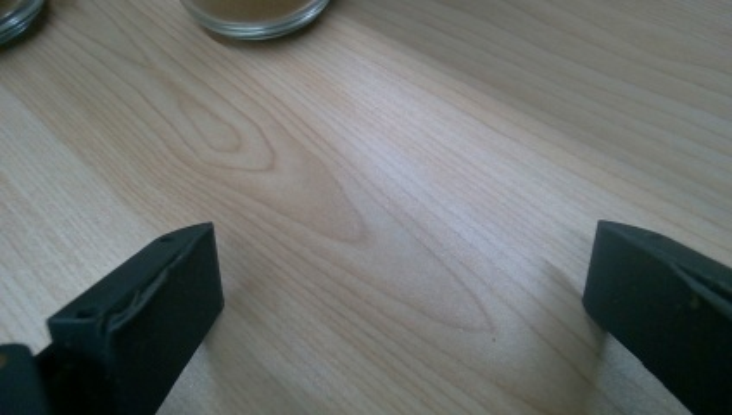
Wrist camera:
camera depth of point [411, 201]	14 centimetres
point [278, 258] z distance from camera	13 centimetres
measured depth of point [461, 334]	11 centimetres
